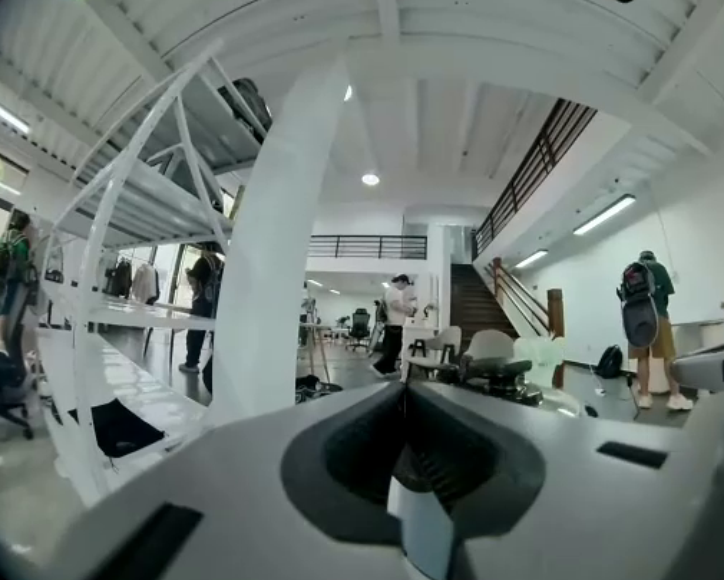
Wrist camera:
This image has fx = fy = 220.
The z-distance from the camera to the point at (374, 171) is 6.7 metres.
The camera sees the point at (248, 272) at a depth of 0.7 metres.
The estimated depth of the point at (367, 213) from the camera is 6.7 metres.
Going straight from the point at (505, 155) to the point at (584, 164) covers 4.9 metres.
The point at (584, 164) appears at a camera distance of 1.3 metres.
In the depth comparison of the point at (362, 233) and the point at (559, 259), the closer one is the point at (559, 259).
